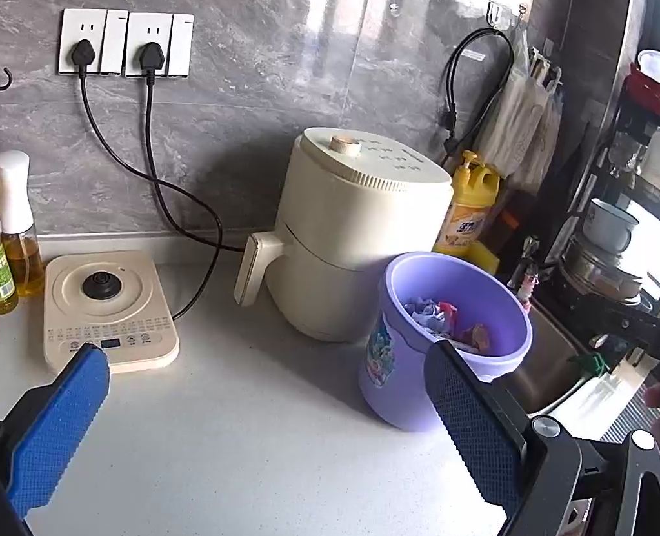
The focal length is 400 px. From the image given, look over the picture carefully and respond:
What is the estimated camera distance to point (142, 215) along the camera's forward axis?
0.556 meters

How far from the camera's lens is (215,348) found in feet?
1.645

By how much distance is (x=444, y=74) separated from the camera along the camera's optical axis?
661mm

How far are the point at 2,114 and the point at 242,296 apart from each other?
0.425 meters

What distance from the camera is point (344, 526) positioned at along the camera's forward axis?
34.9 centimetres

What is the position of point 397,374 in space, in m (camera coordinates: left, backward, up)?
(-0.077, -0.427, -0.118)

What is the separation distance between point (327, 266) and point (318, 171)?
11.6cm

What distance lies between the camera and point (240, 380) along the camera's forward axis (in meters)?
0.472

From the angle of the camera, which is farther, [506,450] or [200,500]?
[200,500]

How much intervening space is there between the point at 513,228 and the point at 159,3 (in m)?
0.873

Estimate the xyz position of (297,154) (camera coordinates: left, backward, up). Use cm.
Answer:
(4.0, -50.4, 14.8)

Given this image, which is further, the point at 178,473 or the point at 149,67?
the point at 149,67

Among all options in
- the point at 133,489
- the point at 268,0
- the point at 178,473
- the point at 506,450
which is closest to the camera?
the point at 506,450

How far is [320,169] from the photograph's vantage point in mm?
459

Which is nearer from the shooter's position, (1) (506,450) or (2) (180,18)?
(1) (506,450)

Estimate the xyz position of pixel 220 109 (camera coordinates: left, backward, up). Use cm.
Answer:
(15.2, -51.8, 22.5)

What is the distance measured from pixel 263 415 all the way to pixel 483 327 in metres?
0.303

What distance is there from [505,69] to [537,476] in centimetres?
86.9

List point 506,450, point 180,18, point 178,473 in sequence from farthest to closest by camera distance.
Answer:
point 180,18
point 178,473
point 506,450

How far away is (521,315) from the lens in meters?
0.453

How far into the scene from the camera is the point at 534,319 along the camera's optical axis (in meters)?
0.817

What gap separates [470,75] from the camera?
686 mm

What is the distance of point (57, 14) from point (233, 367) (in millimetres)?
509
